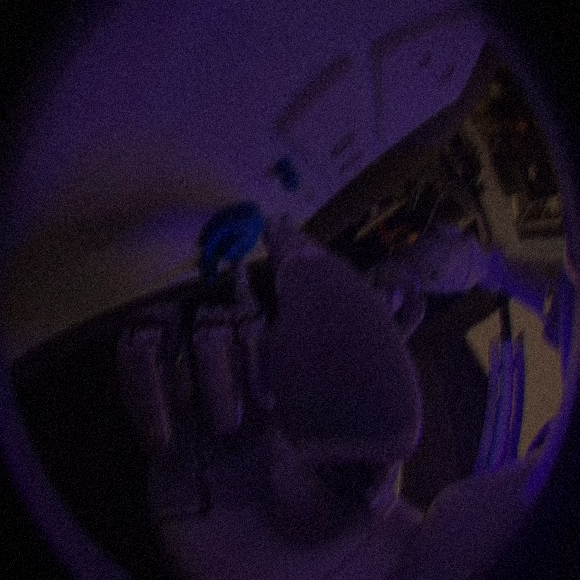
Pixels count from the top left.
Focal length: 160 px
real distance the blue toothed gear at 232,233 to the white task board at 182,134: 3 in
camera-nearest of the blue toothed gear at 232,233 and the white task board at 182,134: the white task board
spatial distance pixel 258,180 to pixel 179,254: 3 in
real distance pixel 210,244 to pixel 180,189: 2 in
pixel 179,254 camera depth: 5 in
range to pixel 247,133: 3 in
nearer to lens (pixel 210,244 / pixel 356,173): pixel 210,244
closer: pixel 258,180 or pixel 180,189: pixel 180,189
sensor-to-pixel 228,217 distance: 5 in
